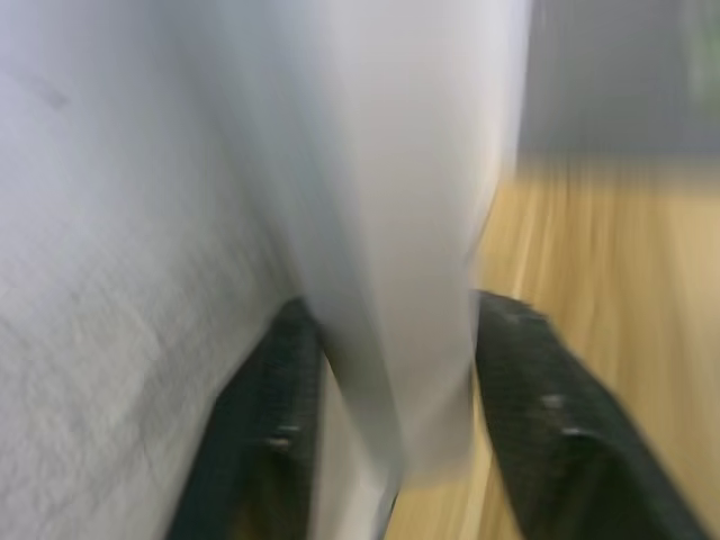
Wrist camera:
Operator: camera to the point at x=351, y=352 distance pls
Report lengths in inches.
Robot: From the lens, the point at x=351, y=352 is about 3.0 inches away.
Operator: I want to know how far the point at x=136, y=269 is from the camera. Report lengths in inches.
Robot: From the look of it, the point at x=136, y=269 is 2.9 inches from the camera.
Operator: Estimate depth: the point at x=363, y=320. Report lengths in inches.
Robot: The point at x=363, y=320 lies at roughly 2.9 inches from the camera.
Operator: Determine whether the point at x=441, y=420 is positioned at a distance of less than 1.4 inches from the camera. Write 1 for yes and 0 for no.
Robot: 0
Operator: please estimate depth for the point at x=162, y=322
Report lengths in inches.
Robot: In camera coordinates, the point at x=162, y=322 has a depth of 3.1 inches.
Operator: What distance separates the point at x=414, y=403 from the camera in inches?
Robot: The point at x=414, y=403 appears at a camera distance of 3.2 inches.
